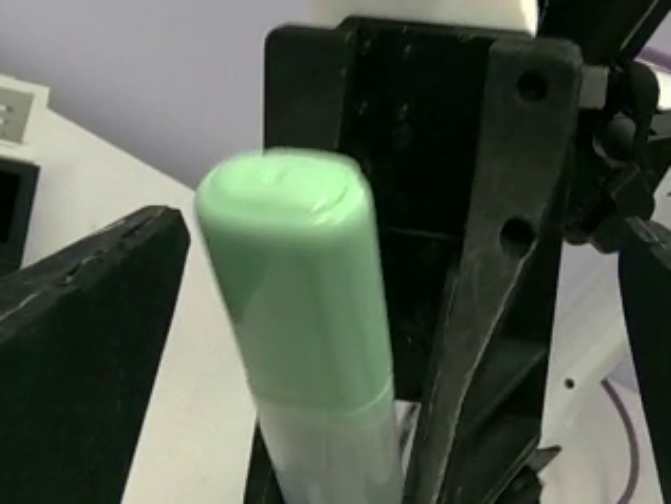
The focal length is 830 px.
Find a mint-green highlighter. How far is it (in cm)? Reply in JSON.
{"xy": [286, 214], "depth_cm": 10.5}
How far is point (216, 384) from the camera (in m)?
0.68
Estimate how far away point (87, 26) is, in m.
0.88
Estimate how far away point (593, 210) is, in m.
0.32
